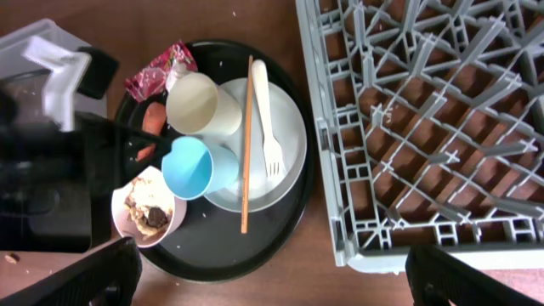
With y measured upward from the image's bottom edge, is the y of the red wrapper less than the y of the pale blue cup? no
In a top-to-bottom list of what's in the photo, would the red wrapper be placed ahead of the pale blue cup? yes
